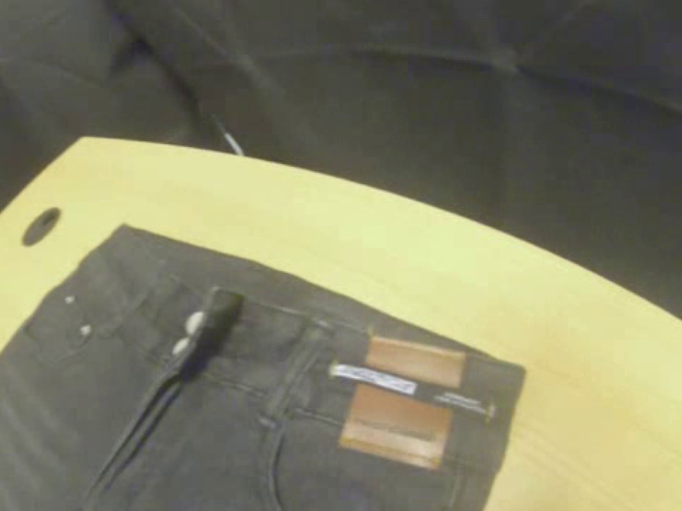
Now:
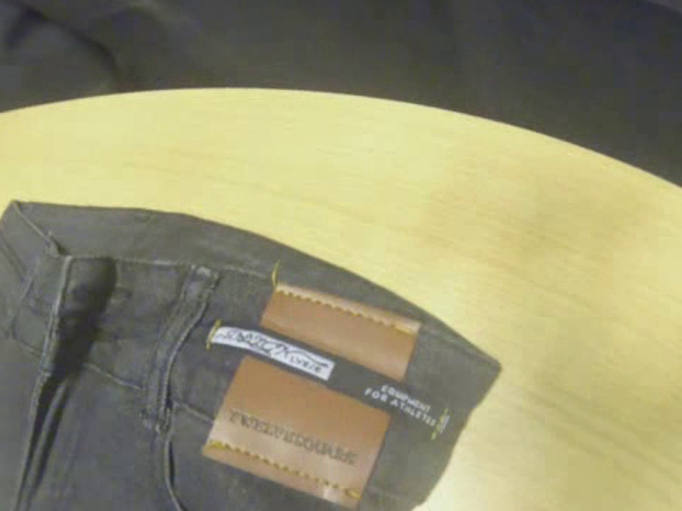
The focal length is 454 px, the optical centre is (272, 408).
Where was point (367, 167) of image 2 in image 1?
[423, 261]
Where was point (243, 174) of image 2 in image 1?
[327, 249]
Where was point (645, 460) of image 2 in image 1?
[593, 479]
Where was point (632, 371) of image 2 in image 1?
[588, 420]
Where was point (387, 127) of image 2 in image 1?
[441, 232]
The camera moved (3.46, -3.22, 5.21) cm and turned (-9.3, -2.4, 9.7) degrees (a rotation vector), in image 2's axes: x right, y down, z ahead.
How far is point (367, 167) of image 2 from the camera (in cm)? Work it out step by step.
In image 1: (423, 261)
Lens distortion: too large to triangulate
Depth by eye ≈ 15.3 cm
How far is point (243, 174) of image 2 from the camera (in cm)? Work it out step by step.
In image 1: (327, 249)
Lens distortion: too large to triangulate
Depth by eye ≈ 18.0 cm
